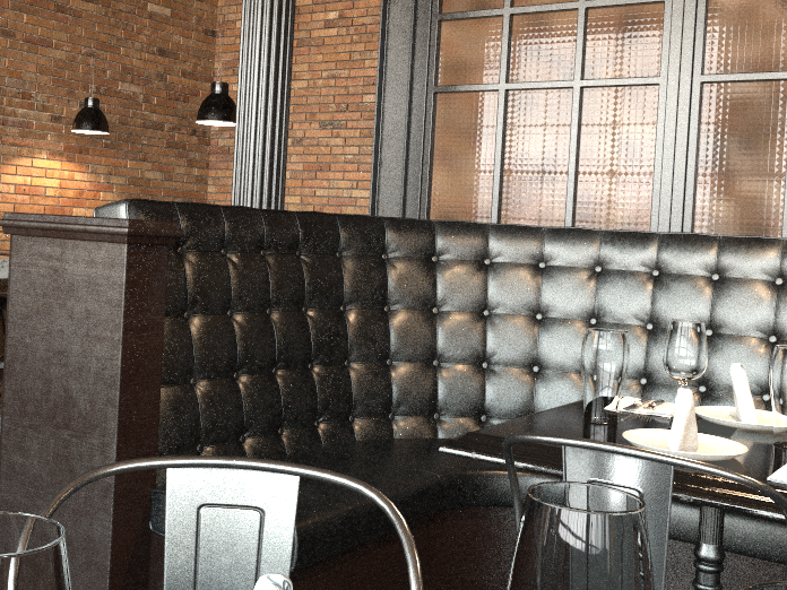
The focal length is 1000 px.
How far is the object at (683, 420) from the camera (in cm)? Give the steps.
Endpoints: (678, 389), (743, 454)
Real size ≈ 18.3 cm
Apparent size = √((743 - 678)² + (454 - 389)²) = 92 px
Depth = focal length × real size / apparent size = 1000 × 18.3 / 92 = 198.9 cm
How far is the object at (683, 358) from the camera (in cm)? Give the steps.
Endpoints: (685, 319), (685, 387)
Real size ≈ 14.8 cm
Apparent size = 387 - 319 = 68 px
Depth = focal length × real size / apparent size = 1000 × 14.8 / 68 = 217.6 cm
